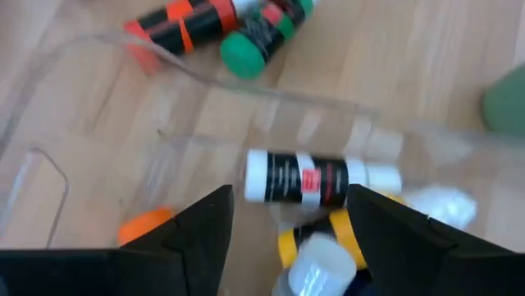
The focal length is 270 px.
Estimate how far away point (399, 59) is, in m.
0.216
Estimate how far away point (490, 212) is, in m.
0.196
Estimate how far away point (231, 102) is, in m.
0.200
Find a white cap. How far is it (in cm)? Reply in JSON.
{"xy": [323, 270], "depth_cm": 11.5}
